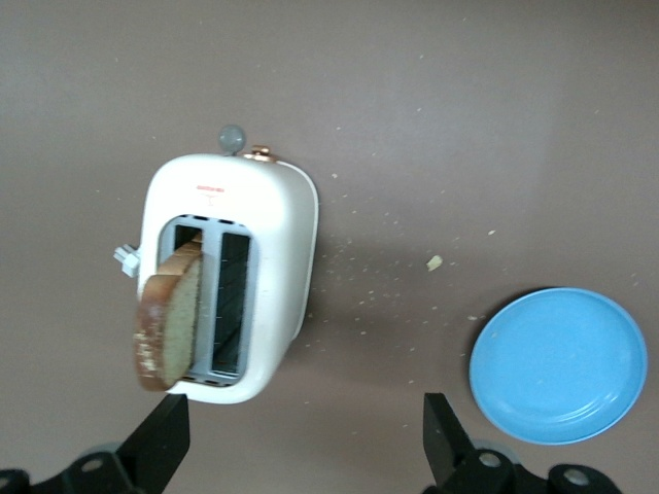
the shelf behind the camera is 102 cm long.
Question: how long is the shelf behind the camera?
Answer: 102 cm

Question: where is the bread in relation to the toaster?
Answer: the bread is sticking out of the toaster's left slot.

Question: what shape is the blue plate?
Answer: the blue plate is round.

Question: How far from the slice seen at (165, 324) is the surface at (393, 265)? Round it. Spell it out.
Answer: Twenty-eight centimetres.

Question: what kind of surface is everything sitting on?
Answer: a plain grayish-brown surface with crumbs

